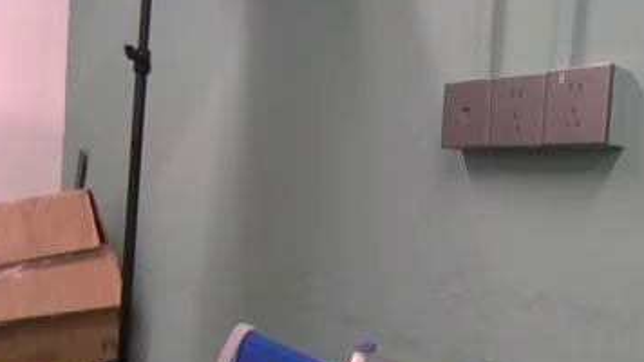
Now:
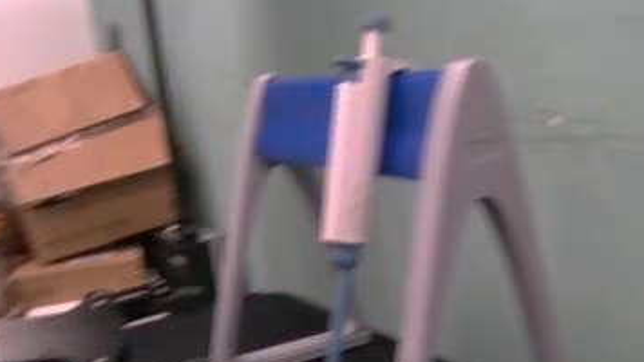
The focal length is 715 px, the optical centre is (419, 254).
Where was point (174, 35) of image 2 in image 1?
[145, 184]
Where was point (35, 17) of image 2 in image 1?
[7, 131]
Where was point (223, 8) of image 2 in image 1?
[200, 177]
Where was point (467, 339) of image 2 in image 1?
out of view
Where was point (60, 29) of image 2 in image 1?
[30, 146]
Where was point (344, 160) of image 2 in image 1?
out of view
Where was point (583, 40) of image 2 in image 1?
[535, 314]
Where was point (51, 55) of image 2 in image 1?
[14, 168]
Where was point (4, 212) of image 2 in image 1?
out of view
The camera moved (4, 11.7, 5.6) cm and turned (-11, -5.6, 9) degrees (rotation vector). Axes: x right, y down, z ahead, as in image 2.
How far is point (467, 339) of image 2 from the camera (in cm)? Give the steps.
In image 1: out of view, so can't triangulate
Estimated depth ≈ 106.4 cm
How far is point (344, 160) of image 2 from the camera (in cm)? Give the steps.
In image 1: out of view, so can't triangulate
Estimated depth ≈ 45.3 cm
